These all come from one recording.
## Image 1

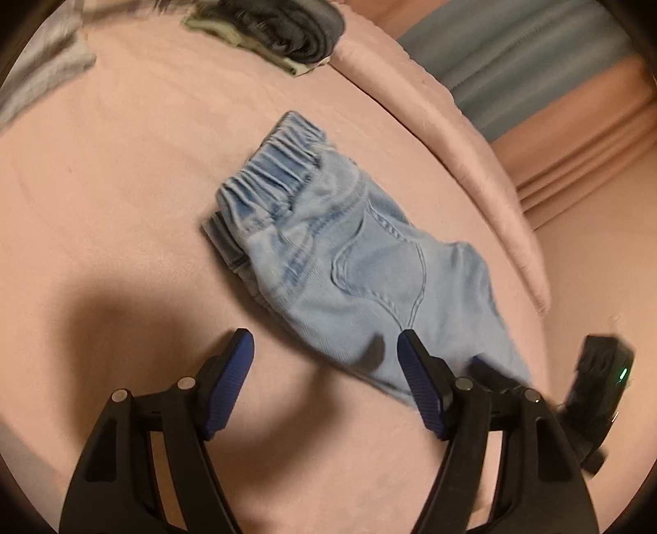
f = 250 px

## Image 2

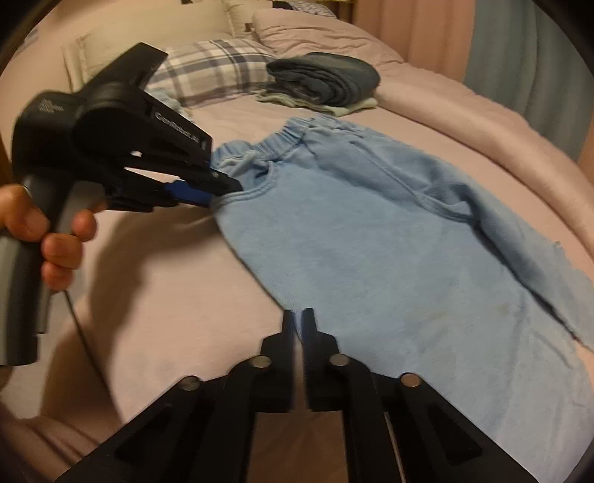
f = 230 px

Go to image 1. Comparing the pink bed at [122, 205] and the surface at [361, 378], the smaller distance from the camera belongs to the pink bed at [122, 205].
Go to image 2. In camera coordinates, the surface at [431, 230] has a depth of 18.4 cm.
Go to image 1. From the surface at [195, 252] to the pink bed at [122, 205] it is 5.8 cm.
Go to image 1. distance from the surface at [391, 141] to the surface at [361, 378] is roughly 39.3 cm
